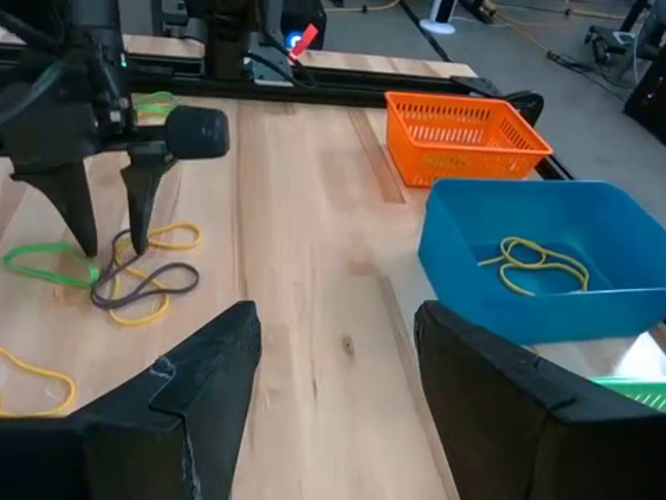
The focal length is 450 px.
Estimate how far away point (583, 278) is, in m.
0.393
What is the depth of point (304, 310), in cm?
33.5
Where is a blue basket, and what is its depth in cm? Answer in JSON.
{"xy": [583, 220], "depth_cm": 41.6}
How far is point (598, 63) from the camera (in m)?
3.462
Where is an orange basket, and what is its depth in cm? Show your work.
Pixel: (437, 154)
Edge pixels: (387, 139), (541, 139)
Apparent size = 541 - 387 = 154 px
Real size ≈ 15.8 cm
Distance = focal length · real size / apparent size = 450 · 15.8 / 154 = 46.2 cm
